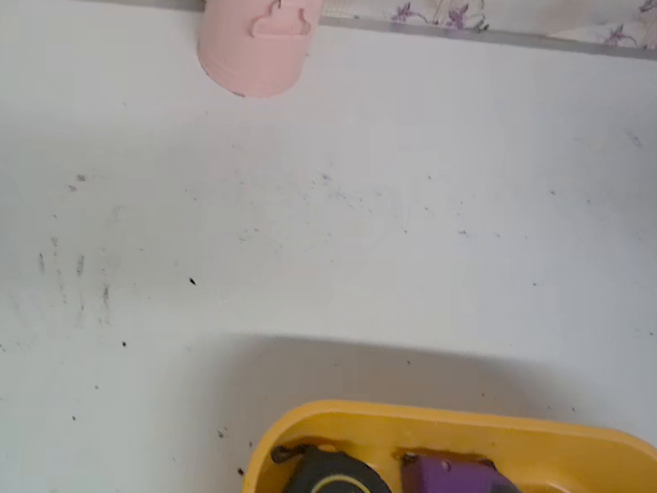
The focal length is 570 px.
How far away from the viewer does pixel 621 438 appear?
35.1cm

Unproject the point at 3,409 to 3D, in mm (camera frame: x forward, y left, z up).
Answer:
(301, 186, -89)

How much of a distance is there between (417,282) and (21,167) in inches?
11.50

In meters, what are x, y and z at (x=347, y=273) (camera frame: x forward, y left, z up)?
(0.416, -0.009, -0.016)

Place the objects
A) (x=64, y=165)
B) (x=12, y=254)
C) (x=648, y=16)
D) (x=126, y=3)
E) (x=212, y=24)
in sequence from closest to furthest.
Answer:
(x=12, y=254) → (x=64, y=165) → (x=212, y=24) → (x=126, y=3) → (x=648, y=16)

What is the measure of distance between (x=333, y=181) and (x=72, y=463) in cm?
25.9

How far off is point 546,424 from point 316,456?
12.2 centimetres

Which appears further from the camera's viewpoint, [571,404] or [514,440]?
[571,404]

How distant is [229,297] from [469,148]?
0.806 feet

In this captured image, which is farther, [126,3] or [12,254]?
[126,3]

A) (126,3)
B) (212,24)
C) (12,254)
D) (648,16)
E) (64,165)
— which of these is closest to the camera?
(12,254)

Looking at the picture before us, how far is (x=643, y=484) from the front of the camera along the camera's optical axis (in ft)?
1.201

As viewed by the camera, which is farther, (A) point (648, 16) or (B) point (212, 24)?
(A) point (648, 16)

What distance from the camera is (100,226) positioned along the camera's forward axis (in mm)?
366

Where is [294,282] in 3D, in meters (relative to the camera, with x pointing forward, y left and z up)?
(0.399, 0.027, -0.022)

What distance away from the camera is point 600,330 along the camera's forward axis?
18.32 inches

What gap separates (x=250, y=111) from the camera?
0.450m

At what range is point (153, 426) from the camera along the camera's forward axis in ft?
1.077

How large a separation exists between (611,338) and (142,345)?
13.06 inches

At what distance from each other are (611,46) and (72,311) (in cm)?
58.7

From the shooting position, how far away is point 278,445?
32.7cm

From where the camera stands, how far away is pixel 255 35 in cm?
39.9

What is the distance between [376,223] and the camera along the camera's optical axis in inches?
17.40
